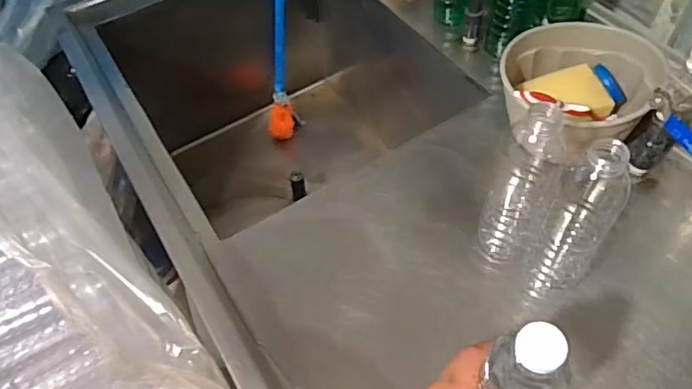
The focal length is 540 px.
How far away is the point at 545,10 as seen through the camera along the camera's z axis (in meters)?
0.68

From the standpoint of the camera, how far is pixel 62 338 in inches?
21.68

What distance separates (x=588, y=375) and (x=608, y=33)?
408 mm

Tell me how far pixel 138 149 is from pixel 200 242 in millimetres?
183

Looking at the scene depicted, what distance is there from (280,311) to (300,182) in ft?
1.51

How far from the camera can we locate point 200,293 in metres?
0.62

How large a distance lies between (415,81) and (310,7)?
32.5 cm

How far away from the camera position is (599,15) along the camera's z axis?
691mm

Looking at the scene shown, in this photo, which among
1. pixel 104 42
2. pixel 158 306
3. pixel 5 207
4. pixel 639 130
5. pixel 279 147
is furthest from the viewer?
pixel 279 147

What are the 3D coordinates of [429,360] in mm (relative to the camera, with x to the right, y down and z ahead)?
(84, 167, 537)

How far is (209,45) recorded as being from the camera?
117.2cm

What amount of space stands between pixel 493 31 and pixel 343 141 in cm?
50.7

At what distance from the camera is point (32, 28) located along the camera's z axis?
1.02 metres

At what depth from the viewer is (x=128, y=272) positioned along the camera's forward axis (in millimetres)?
489

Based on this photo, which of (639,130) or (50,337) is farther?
(639,130)

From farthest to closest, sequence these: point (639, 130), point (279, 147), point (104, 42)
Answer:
point (279, 147)
point (104, 42)
point (639, 130)

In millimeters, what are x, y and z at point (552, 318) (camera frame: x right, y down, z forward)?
(220, 132, 571)

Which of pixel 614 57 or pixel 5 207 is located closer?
pixel 5 207

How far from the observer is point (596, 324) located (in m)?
0.56

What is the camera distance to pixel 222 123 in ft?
4.17

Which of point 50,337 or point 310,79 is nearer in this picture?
point 50,337

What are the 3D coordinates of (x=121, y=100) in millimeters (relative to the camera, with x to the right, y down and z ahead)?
(-332, -139, 793)

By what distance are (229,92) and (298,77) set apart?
170 mm
